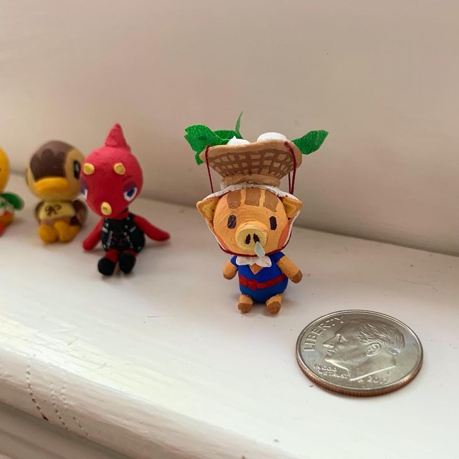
<question>Which one's nearer, the yellow figurine seen at (57, 190) or the woven basket hat seen at (251, 154)? Reply in plain English.</question>
<answer>It's the woven basket hat.</answer>
<question>So which is further, the dime coin or the red figurine seen at (113, 202)? Reply in plain English.</question>
<answer>That would be the red figurine.</answer>
<question>Please, the length of the woven basket hat seen at (251, 154)? Reply in plain English.</question>
<answer>Around 19 mm, longest side.</answer>
<question>real length of the dime coin? Reply in plain English.</question>
<answer>I'd guess 19 mm.</answer>
